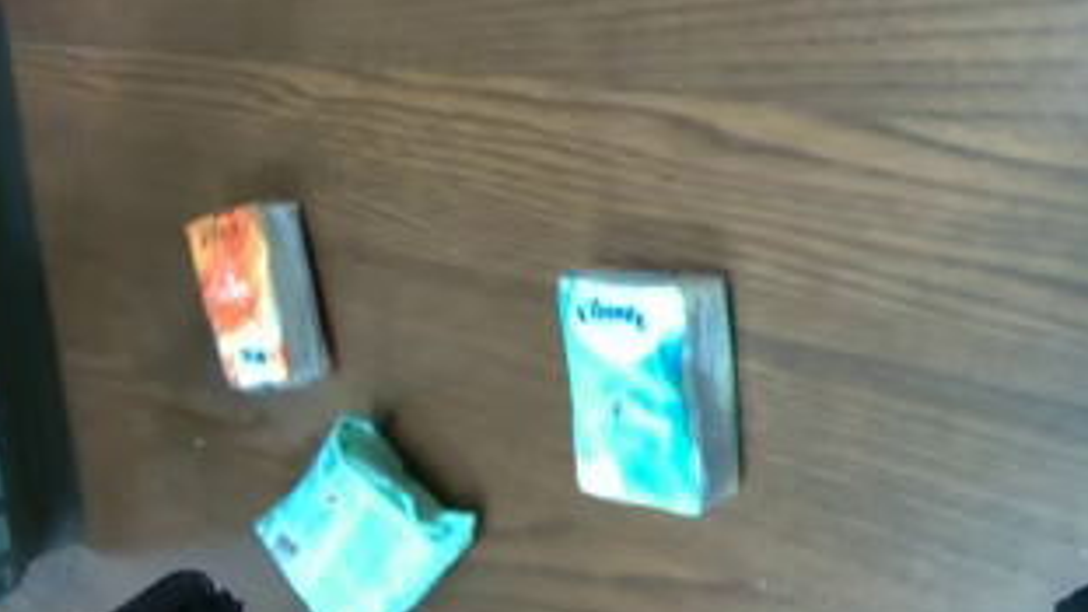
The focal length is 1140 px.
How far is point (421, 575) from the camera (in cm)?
45.0
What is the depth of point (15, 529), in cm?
60.7
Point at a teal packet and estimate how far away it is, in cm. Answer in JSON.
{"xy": [358, 536], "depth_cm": 46.1}
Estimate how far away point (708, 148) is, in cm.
36.3
